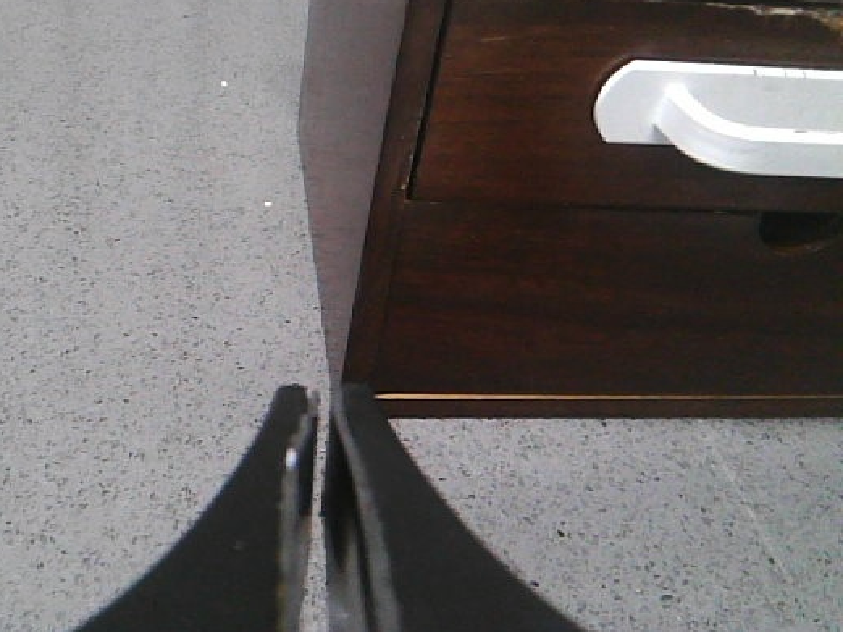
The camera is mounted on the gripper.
Operator: To get the white curved handle seen at (766, 120) over to the drawer seen at (511, 301), would it have to go right or left in the image? Answer in JSON.
Robot: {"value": "left"}
Operator: On screen, relative to the white curved handle seen at (766, 120), is the drawer seen at (511, 301) up or down? Answer in JSON.
Robot: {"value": "down"}
